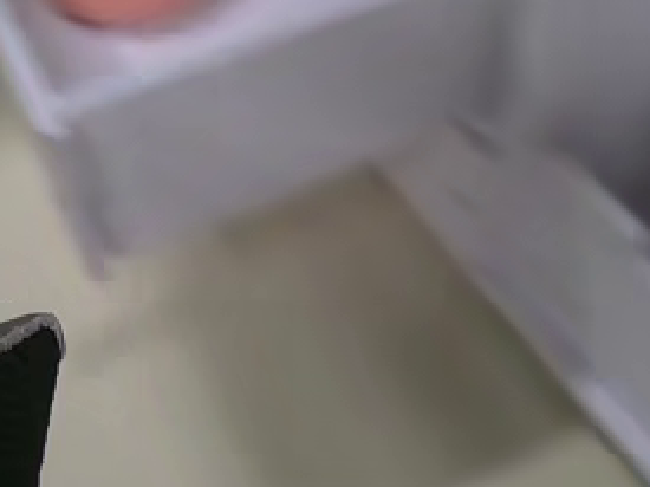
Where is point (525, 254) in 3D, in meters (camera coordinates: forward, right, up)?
(0.245, 0.053, -0.003)

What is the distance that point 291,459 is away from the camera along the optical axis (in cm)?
24.6

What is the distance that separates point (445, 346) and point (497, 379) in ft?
0.06

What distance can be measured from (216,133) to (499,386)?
115mm

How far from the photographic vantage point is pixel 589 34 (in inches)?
8.38

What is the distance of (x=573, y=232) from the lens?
0.735ft

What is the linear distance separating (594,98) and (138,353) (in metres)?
0.14

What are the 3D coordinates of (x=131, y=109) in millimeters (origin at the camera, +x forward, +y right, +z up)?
(177, -37, 26)

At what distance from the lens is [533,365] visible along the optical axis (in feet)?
0.86

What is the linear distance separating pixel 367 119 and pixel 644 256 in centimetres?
6.9

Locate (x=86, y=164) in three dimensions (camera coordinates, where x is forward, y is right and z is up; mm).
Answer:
(181, -47, 16)

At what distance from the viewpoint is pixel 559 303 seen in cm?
24.3

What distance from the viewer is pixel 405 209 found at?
29.6cm

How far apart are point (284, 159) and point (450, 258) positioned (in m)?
0.09

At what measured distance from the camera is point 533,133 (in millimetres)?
225

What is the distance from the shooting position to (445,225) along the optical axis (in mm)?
272

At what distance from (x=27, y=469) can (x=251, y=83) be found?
0.12 meters

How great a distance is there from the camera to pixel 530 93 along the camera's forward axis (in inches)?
8.55
